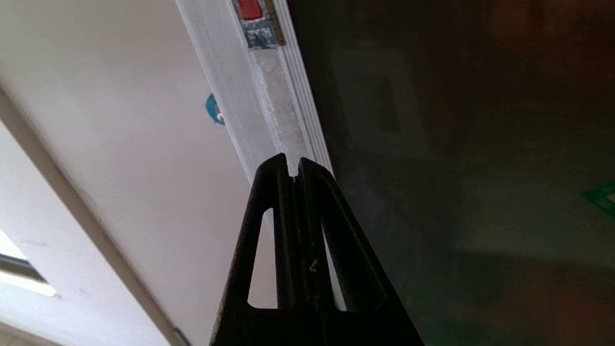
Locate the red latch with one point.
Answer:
[249, 4]

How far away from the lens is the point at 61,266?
113.8 cm

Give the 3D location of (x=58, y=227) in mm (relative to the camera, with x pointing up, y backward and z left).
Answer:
(-123, -981, 563)

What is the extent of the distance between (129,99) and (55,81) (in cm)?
14.4

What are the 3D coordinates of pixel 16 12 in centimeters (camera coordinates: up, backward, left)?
(22.7, -60.7, 41.1)

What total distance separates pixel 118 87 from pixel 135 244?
0.44 metres

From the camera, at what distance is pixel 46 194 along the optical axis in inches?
35.02

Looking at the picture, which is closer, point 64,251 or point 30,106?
point 30,106

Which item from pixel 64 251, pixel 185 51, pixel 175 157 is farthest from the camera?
pixel 64 251

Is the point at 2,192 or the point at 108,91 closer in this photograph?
the point at 108,91

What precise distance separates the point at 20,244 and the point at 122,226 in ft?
1.49

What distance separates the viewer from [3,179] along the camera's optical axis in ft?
3.04

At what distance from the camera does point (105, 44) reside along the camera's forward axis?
58.9cm

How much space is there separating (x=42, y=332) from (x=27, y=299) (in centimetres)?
35.8

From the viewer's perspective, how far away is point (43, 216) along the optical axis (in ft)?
3.21

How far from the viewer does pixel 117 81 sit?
2.063 feet

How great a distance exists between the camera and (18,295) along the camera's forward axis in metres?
1.51

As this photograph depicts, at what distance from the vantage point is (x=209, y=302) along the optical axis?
3.313ft
